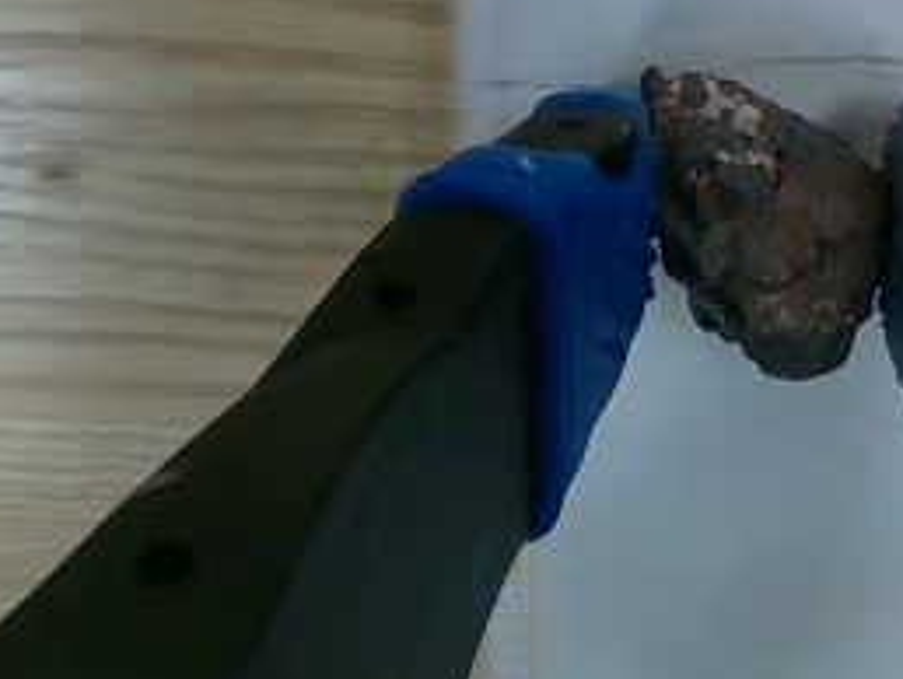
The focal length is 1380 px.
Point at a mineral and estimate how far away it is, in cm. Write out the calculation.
Pixel: (761, 236)
Endpoints: (652, 224), (883, 224)
Apparent size = 883 - 652 = 231 px
Real size ≈ 2.2 cm
Distance from the camera = focal length · real size / apparent size = 1380 · 2.2 / 231 = 13.1 cm
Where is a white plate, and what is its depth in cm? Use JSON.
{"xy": [799, 575], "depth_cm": 14.2}
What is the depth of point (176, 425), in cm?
15.3
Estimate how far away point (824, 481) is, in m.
0.14
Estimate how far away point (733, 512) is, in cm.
13.8
